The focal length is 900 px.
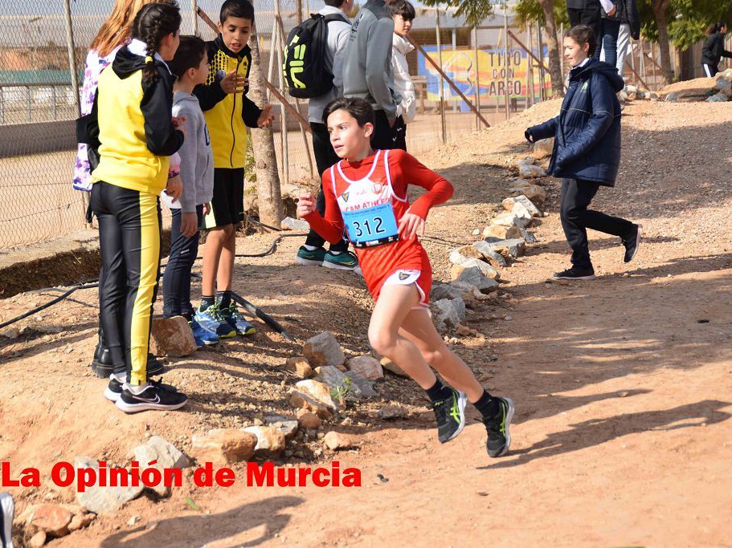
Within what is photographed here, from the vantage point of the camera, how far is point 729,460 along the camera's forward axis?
13.0 ft

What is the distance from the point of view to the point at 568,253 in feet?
28.8

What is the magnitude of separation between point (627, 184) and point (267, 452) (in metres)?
8.00

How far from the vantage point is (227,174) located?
18.0 ft

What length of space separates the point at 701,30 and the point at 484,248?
22.1 metres

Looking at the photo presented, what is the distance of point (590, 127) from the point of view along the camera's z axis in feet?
23.9

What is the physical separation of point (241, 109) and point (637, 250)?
462 centimetres

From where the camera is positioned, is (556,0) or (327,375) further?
(556,0)

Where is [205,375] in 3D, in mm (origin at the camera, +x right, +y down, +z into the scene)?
(-885, 557, 4945)

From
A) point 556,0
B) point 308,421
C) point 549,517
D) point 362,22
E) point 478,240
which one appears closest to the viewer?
point 549,517

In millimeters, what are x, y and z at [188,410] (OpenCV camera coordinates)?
(-903, 694, 4566)

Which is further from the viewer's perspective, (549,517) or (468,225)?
(468,225)

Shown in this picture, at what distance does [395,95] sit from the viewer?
6.65 metres

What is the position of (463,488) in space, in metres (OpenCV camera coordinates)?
(0.43, 0.95, 3.98)

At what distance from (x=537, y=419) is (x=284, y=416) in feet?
4.46

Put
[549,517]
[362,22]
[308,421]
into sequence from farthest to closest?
[362,22], [308,421], [549,517]

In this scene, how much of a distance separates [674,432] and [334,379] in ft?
6.11

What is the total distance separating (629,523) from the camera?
339 cm

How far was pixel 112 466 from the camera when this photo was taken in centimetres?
419

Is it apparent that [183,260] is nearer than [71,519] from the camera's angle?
No

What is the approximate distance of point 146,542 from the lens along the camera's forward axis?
148 inches

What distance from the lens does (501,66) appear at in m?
26.4

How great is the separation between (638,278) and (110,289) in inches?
192
